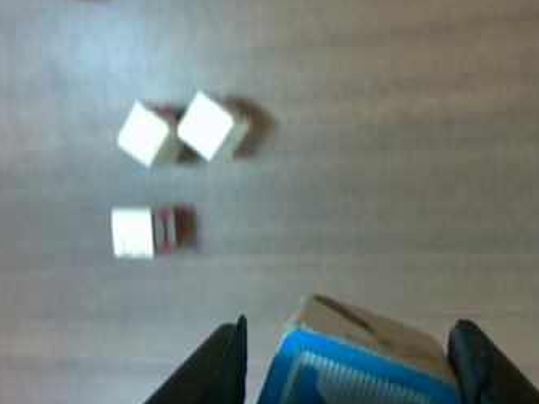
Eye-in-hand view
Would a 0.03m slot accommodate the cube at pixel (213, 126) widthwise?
No
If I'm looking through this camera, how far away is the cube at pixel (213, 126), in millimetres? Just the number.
324
